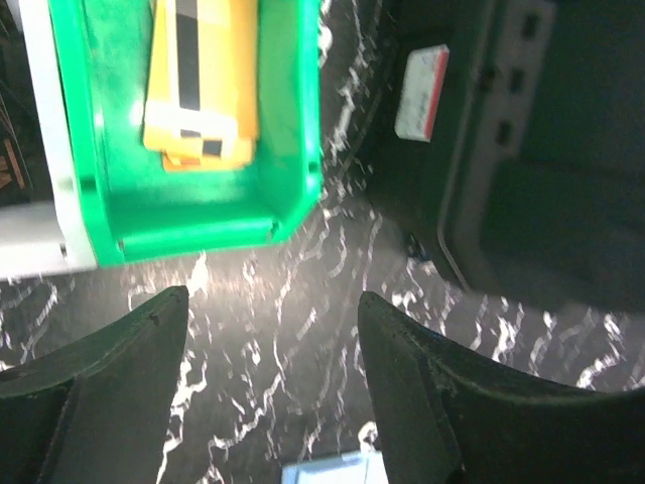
camera distance: point (444,124) less than point (75,210)? Reply YES or NO.
NO.
Please determine how far apart point (530,184) and point (444,124) are. Give it in centimeters. Just the number.
5.8
What distance is there between point (393,33) and point (215,357), in centimeters? Just the number.
27.3
Give me the depth of point (88,166). Give it in centimeters. Just the number.
18.8
Please determine whether point (393,33) is closer to the camera than point (530,184). Reply YES or NO.
NO.
How distant is point (75,210) from point (88,166), in centimeters? Just the number.
2.2
Which is the more distant of point (215,357) and point (491,273)?
point (215,357)
